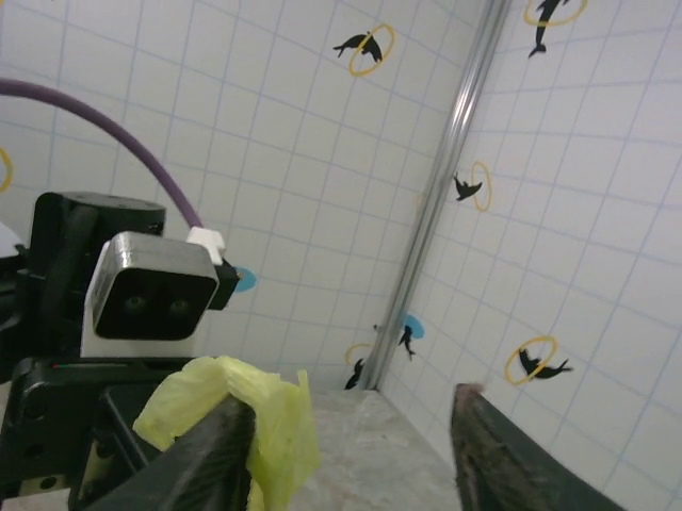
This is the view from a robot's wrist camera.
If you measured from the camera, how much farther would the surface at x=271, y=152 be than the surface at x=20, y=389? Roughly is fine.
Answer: Approximately 575 millimetres
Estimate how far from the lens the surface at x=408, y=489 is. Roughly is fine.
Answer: Approximately 641 millimetres
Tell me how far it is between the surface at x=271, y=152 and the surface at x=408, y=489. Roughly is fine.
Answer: Approximately 598 millimetres
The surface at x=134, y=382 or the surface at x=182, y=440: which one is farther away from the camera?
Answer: The surface at x=134, y=382
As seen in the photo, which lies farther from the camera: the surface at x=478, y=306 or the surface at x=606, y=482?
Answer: The surface at x=478, y=306
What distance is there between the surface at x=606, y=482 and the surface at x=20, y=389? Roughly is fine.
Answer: Approximately 646 millimetres
